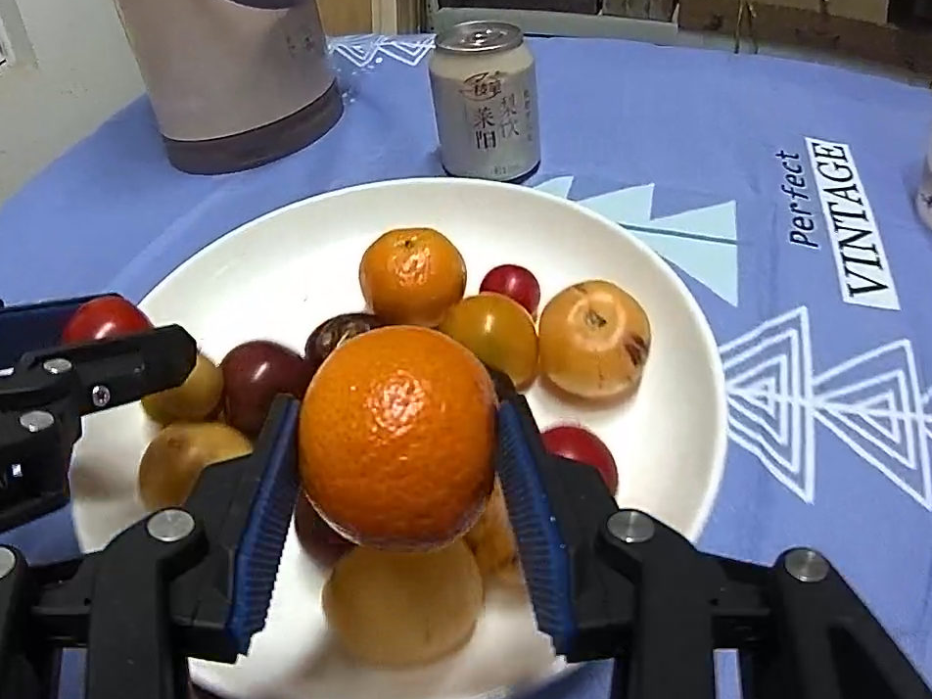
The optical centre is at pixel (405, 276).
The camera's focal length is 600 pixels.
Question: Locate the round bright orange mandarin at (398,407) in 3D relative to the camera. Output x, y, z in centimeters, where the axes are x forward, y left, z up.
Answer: (10.1, 0.0, -2.5)

